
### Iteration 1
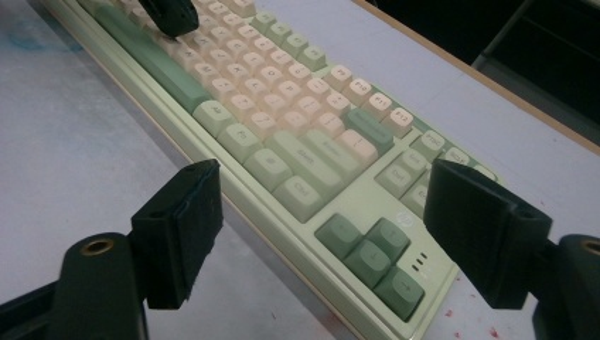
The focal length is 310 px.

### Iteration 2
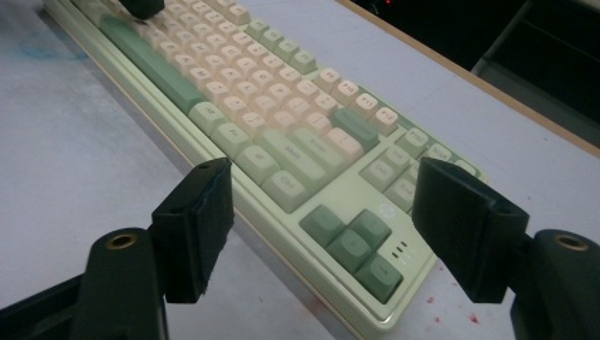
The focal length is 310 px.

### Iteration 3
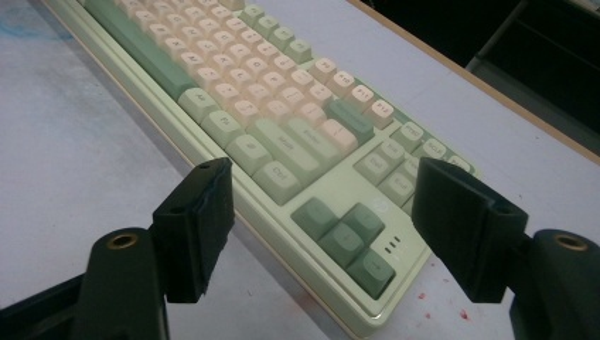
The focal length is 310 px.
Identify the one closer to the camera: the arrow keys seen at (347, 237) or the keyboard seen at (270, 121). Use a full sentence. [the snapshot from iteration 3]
Of the two, the arrow keys seen at (347, 237) and the keyboard seen at (270, 121), the one nearest the camera is the arrow keys.


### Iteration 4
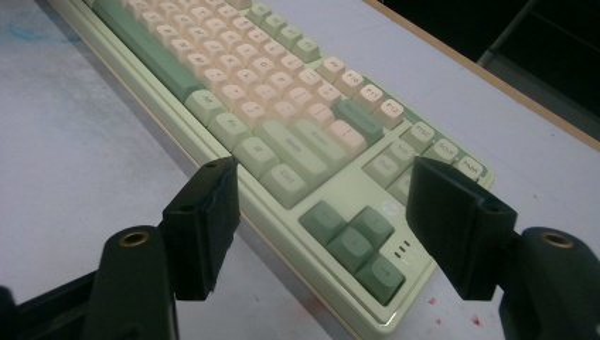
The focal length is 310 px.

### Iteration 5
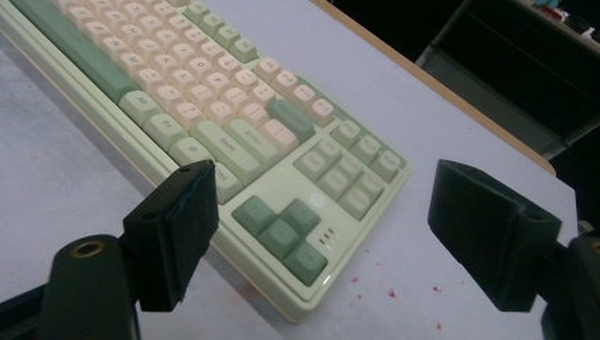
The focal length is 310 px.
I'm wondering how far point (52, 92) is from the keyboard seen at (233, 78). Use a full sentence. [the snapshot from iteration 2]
Going straight from the keyboard seen at (233, 78) to point (52, 92) covers 0.123m.

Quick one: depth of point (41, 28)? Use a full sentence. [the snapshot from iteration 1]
From where the picture was taken, point (41, 28) is about 0.228m away.

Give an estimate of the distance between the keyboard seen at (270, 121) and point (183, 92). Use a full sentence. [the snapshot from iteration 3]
The 3D distance between the keyboard seen at (270, 121) and point (183, 92) comes to 0.056m.

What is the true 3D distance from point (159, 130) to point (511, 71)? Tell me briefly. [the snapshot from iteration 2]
From point (159, 130) to point (511, 71) it is 1.672m.

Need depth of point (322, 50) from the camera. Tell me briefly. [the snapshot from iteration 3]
In camera coordinates, point (322, 50) has a depth of 0.342m.

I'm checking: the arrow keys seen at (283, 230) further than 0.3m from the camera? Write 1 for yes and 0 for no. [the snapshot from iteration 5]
0

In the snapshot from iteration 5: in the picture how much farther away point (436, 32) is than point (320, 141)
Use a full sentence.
Relative to the camera, point (436, 32) is deeper than point (320, 141) by 1.282m.

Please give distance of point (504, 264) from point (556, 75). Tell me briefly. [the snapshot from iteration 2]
From point (504, 264) to point (556, 75) it is 1.683m.

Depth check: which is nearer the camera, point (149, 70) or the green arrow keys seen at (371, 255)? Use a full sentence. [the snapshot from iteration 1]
Of point (149, 70) and the green arrow keys seen at (371, 255), the shallower in depth is the green arrow keys seen at (371, 255).

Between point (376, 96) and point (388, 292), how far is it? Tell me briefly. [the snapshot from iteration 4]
Point (376, 96) lies at a distance from point (388, 292) of about 0.136m.

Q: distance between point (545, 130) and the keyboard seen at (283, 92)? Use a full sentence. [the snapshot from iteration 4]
The 3D distance between point (545, 130) and the keyboard seen at (283, 92) comes to 0.331m.

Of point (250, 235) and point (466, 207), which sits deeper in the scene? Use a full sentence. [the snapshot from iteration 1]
When point (250, 235) and point (466, 207) are compared by camera distance, the farther is point (250, 235).

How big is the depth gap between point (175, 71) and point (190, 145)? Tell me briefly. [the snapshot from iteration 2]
Point (175, 71) sits deeper in the scene than point (190, 145), by 0.030m.

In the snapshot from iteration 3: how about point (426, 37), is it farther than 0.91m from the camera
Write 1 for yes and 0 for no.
1

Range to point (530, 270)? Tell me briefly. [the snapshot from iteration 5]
The camera is separated from point (530, 270) by 0.070m.

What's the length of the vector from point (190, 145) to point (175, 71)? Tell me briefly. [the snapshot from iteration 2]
The estimated distance from point (175, 71) to point (190, 145) is 0.066m.

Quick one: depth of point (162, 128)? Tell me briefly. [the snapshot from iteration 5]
The camera is separated from point (162, 128) by 0.182m.

